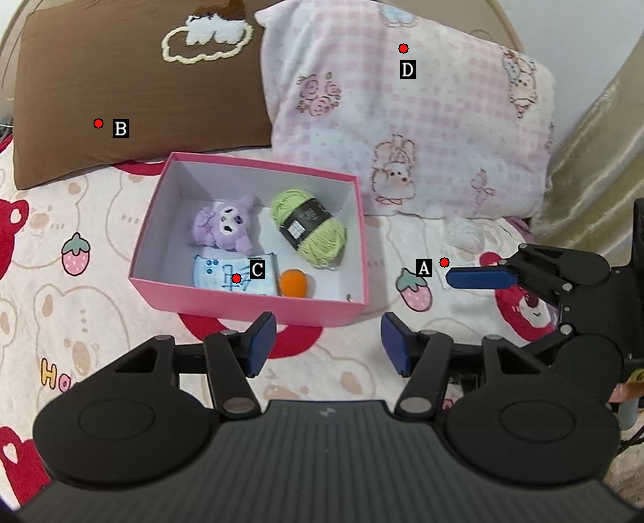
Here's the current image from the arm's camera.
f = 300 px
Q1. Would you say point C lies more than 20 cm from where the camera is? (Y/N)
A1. Y.

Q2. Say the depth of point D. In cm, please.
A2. About 40.6 cm.

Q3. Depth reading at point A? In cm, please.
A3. About 54.3 cm.

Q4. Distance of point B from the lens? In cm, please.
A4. About 38.6 cm.

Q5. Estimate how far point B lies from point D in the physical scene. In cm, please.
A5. About 54.4 cm.

